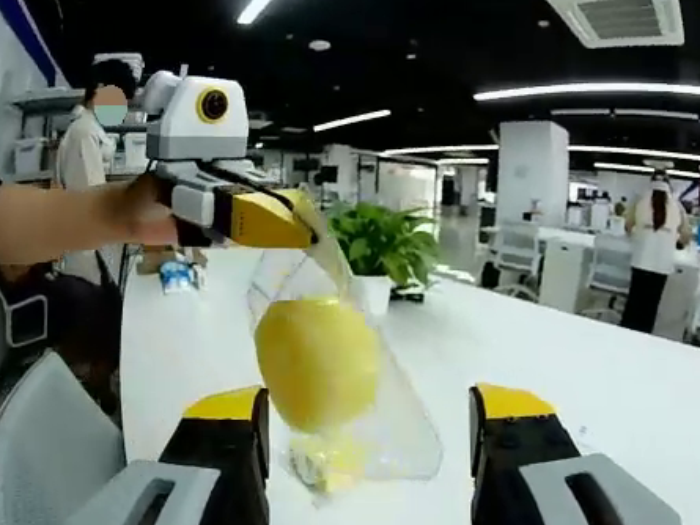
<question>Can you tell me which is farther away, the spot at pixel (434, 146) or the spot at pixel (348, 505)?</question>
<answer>spot at pixel (434, 146)</answer>
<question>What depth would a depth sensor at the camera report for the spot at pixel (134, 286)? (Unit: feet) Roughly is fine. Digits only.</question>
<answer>3</answer>
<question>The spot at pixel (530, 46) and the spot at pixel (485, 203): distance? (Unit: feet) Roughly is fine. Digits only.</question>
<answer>10</answer>
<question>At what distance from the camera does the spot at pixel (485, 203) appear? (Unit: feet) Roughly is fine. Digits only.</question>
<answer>17</answer>
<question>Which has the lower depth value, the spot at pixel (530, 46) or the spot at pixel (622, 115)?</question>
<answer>spot at pixel (530, 46)</answer>
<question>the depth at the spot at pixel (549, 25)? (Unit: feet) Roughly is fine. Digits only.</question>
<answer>6</answer>
